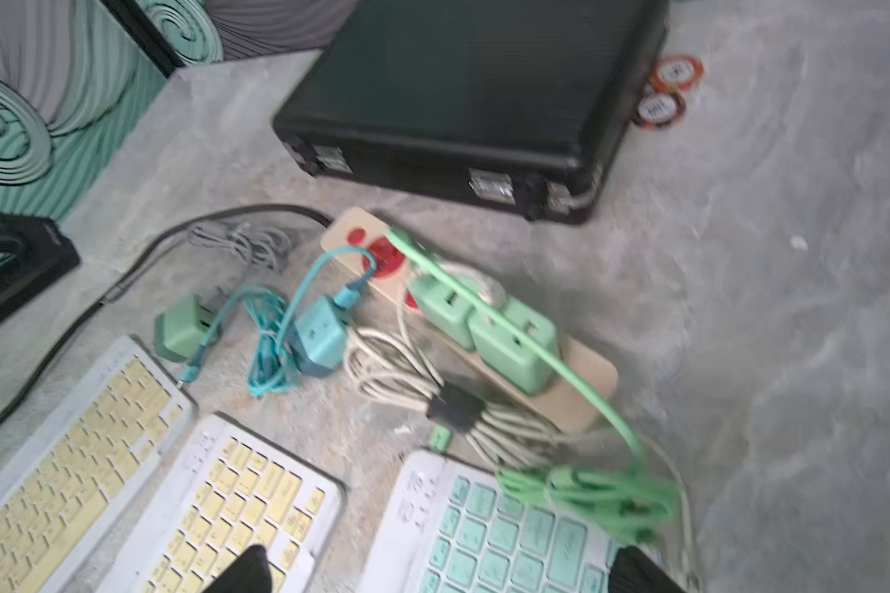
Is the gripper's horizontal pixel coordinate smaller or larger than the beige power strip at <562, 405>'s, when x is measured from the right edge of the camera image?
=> larger
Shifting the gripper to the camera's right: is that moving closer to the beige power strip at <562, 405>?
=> yes
